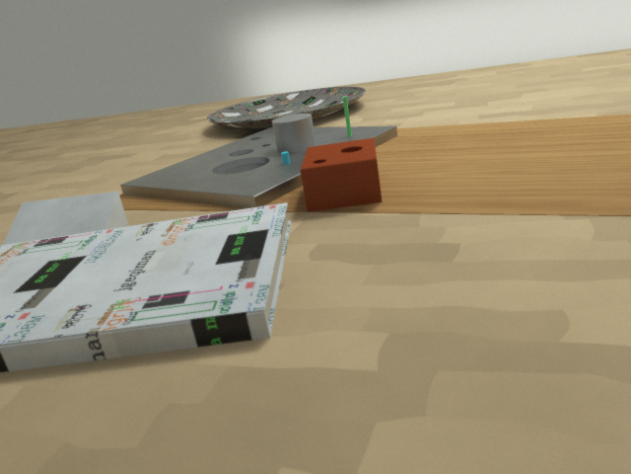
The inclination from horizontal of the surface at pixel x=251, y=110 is 20°.
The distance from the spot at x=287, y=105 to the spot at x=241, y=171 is 371 mm.
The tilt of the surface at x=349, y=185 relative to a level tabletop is 90°.
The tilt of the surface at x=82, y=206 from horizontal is 31°.
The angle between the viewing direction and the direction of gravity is 68°.
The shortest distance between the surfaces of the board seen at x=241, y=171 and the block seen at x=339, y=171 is 9 mm.
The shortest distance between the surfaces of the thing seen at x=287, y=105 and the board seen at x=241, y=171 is 15 mm.
